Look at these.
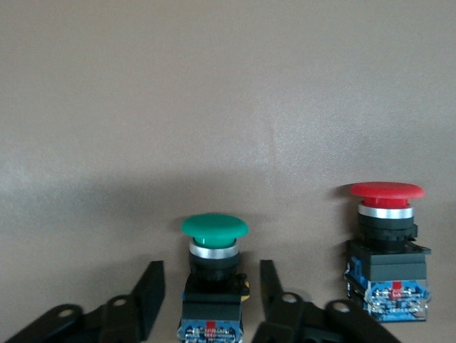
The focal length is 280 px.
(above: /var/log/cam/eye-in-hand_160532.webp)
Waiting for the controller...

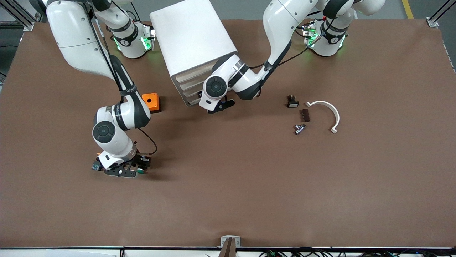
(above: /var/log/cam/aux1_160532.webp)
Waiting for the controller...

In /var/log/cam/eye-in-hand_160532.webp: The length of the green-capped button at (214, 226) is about 1.5 in.
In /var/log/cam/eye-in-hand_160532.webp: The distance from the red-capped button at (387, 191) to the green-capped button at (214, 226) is 3.9 in.
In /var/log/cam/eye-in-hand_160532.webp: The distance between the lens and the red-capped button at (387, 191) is 6.1 in.
